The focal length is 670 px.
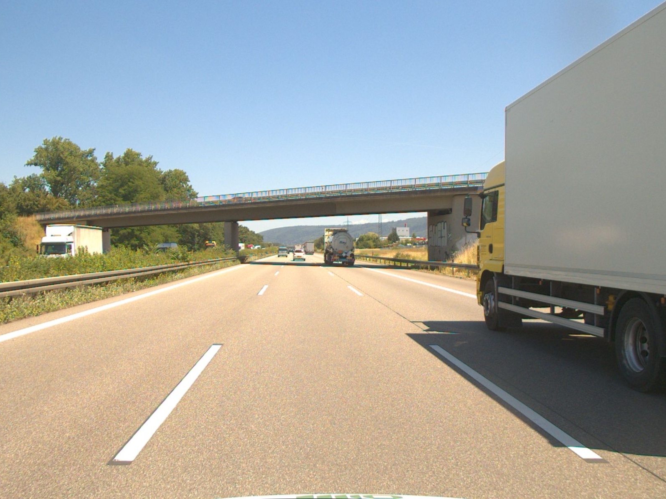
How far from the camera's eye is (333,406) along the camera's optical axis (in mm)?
6562

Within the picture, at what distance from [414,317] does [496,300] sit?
2.71m

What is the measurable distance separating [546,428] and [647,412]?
128 centimetres

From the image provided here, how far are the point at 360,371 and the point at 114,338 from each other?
484cm

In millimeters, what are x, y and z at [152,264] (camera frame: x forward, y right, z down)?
(28947, -7848, 634)

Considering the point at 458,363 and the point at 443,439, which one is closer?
the point at 443,439

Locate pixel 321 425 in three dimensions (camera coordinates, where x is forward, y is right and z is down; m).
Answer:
(5.93, -0.11, 1.48)

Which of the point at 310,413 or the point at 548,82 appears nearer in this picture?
the point at 310,413

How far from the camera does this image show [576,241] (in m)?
9.21

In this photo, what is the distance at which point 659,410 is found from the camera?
663 cm

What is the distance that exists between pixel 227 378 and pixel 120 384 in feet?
3.94

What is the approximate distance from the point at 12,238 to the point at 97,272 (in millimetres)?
63827

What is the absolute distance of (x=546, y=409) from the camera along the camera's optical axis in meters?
6.62

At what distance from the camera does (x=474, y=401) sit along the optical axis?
6972 mm

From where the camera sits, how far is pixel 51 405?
21.2 feet

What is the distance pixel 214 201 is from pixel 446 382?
6952 cm

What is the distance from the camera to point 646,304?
7.60 m

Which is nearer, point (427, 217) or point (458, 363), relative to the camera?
point (458, 363)

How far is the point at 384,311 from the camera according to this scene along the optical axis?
1691 centimetres

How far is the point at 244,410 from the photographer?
6435 millimetres

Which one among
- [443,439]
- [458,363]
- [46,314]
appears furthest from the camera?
[46,314]

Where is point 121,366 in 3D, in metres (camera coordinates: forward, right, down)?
(8.60, -2.73, 1.45)

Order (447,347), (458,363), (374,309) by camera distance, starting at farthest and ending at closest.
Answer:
(374,309), (447,347), (458,363)
